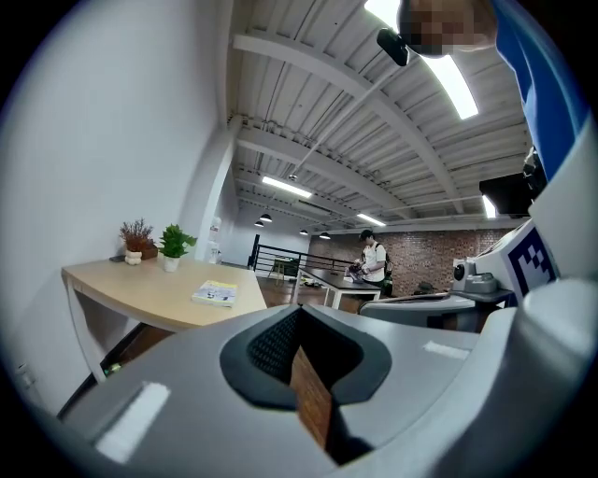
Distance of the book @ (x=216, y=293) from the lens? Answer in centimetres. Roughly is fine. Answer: 60 cm
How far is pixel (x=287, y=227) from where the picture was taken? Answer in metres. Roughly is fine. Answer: 5.48 m
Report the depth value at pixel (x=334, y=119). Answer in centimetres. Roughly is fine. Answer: 172 cm
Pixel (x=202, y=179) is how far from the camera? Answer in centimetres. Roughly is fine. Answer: 162 cm
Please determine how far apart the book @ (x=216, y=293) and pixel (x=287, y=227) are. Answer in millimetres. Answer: 4916 mm
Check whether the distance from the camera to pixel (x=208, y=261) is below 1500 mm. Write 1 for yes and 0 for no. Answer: 0
